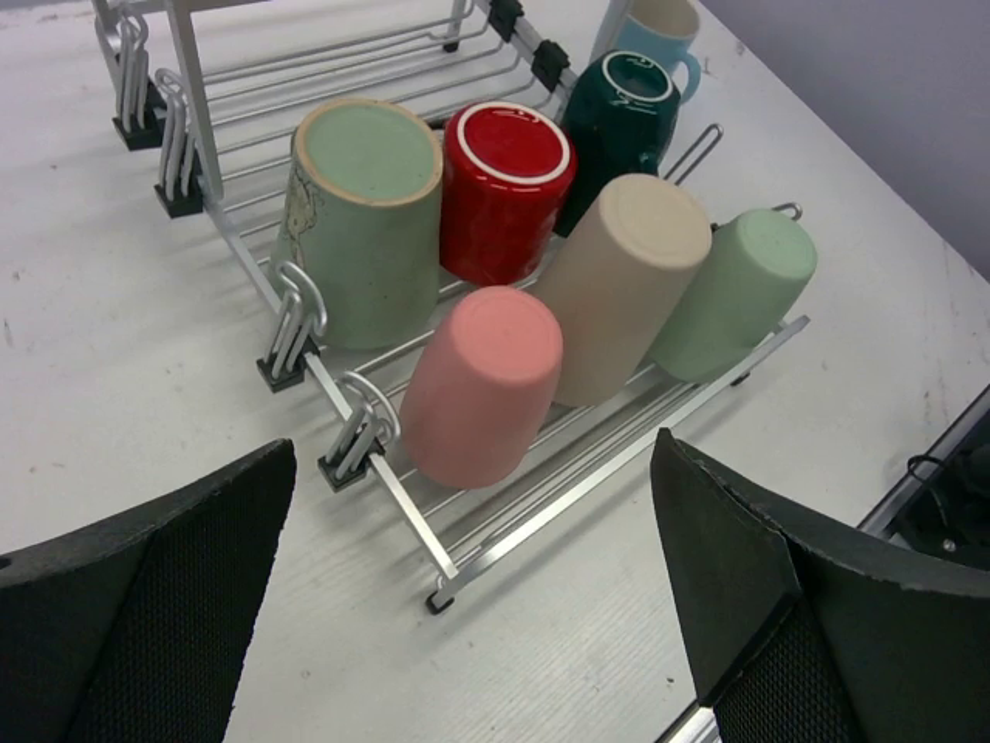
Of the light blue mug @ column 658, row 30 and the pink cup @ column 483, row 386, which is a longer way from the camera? light blue mug
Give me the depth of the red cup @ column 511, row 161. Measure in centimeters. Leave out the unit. 35.1
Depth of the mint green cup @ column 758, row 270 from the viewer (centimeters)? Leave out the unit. 33.6
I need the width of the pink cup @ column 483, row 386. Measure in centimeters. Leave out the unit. 6.5
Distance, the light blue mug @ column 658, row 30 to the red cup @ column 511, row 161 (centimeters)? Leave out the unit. 32.2
